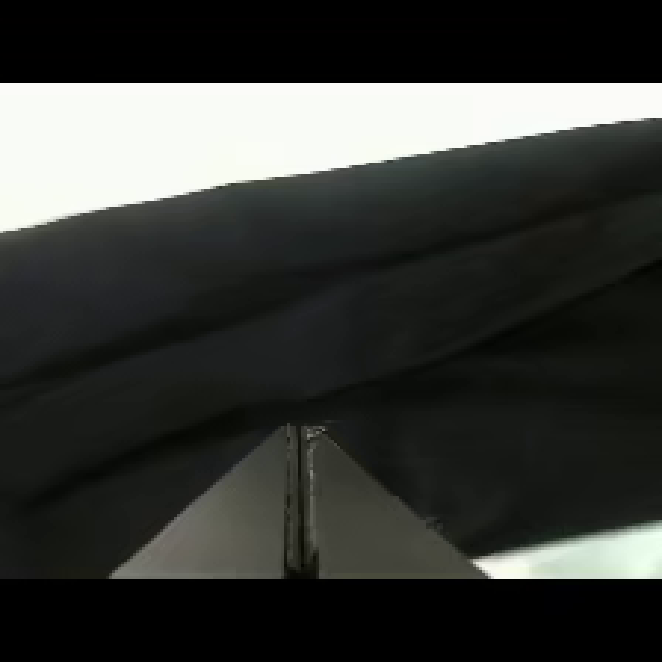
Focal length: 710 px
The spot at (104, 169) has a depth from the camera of 10.2 inches.
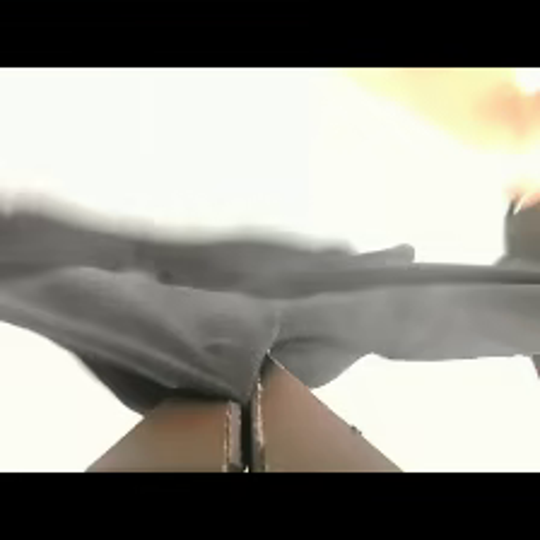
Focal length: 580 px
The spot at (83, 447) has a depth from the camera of 17.3 inches.
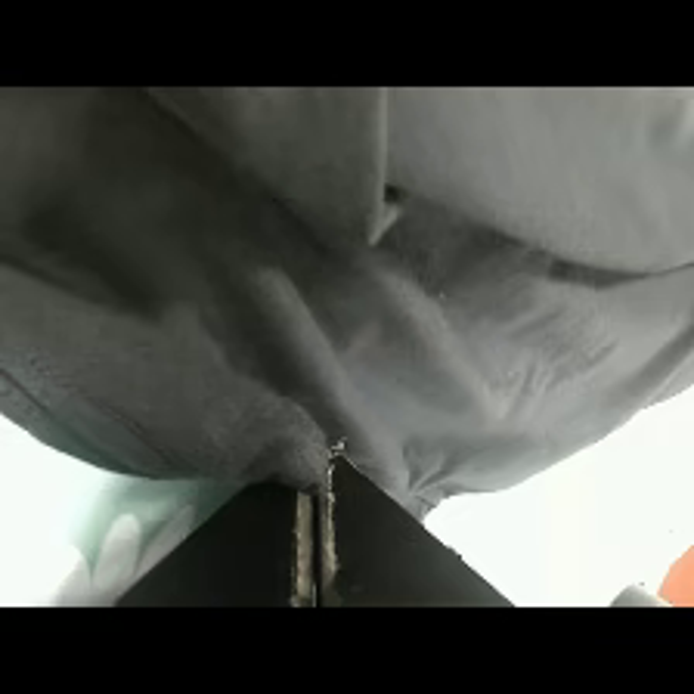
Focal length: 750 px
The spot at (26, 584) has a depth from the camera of 7.8 inches.
